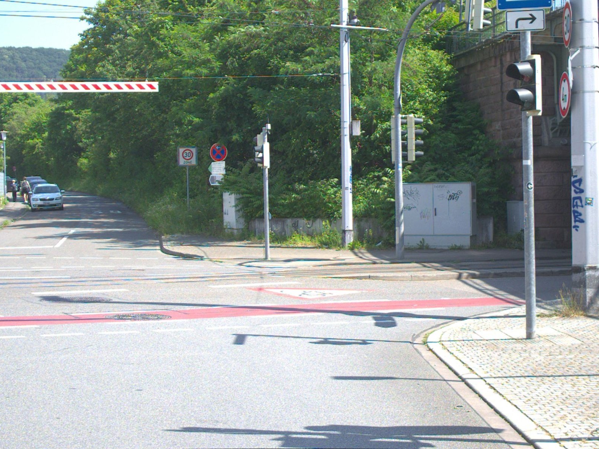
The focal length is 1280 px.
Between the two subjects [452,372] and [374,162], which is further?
[374,162]

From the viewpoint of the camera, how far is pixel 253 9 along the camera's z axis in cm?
4141

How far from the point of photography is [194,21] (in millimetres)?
49177

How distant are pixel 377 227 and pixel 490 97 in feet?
20.2

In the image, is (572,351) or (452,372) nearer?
(452,372)

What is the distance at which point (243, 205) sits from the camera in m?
37.4

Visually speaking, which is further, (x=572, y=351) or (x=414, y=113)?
(x=414, y=113)

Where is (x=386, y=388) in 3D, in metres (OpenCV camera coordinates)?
(0.73, 1.37, 10.81)

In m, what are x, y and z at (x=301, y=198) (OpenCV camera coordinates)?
(0.04, -0.74, 36.77)

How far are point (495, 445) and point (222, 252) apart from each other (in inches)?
1010

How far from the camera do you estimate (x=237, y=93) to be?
3944cm

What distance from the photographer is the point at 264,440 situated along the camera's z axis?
328 inches

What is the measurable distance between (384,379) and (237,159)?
100 feet

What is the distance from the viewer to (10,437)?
837cm

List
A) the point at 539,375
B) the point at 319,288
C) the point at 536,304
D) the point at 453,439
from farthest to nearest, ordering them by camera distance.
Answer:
1. the point at 319,288
2. the point at 536,304
3. the point at 539,375
4. the point at 453,439

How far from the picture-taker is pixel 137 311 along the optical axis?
17280 mm

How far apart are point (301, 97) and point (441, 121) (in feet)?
13.6

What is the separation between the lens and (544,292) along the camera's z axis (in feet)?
69.9

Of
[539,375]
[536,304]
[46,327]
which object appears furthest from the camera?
[536,304]

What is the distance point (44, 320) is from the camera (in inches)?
629

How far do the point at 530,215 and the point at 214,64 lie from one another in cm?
1248

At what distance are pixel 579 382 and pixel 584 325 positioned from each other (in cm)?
485

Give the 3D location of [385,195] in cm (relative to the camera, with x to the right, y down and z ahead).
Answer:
(241, -82, 3614)
